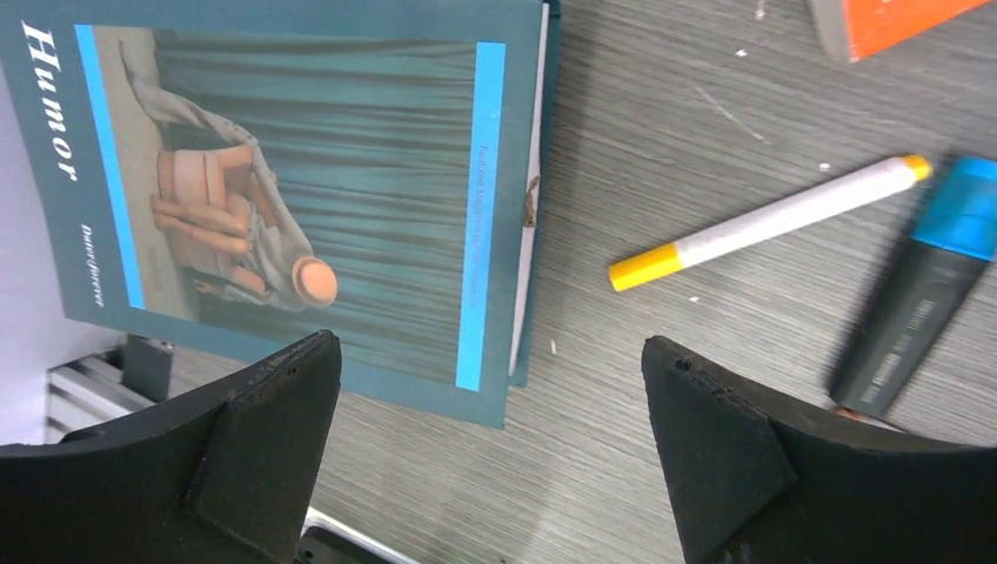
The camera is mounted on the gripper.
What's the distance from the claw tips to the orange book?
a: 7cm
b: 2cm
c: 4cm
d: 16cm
d
